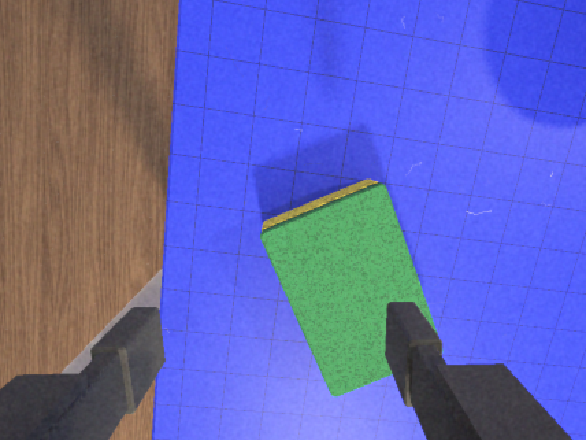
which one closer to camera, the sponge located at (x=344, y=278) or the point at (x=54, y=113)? The sponge located at (x=344, y=278).
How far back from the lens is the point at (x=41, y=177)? ~40.6 in.
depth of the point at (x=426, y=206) ~7.8 in.
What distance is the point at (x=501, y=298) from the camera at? ~8.4 in.
